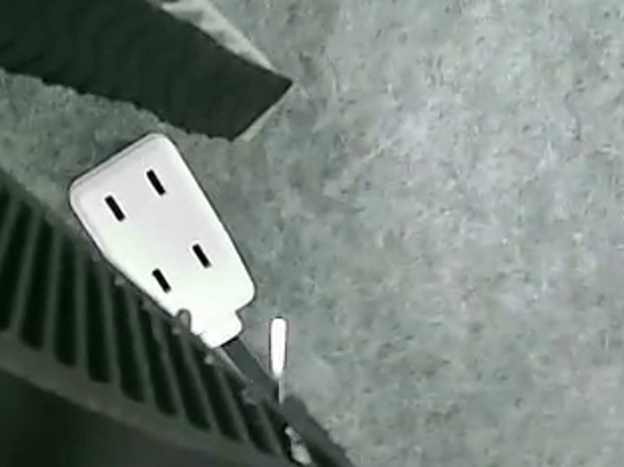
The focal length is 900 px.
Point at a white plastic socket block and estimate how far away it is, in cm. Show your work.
Position in the image: (141, 205)
Opposite edges: (113, 159), (225, 342)
Apparent span = √((225 - 113)² + (342 - 159)²) = 215 px
True span ≈ 5.8 cm
Distance from the camera = focal length × true span / apparent span = 900 × 5.8 / 215 = 24.3 cm
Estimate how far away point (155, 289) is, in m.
0.237
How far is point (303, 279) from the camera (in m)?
0.264
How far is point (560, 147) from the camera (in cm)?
27.2
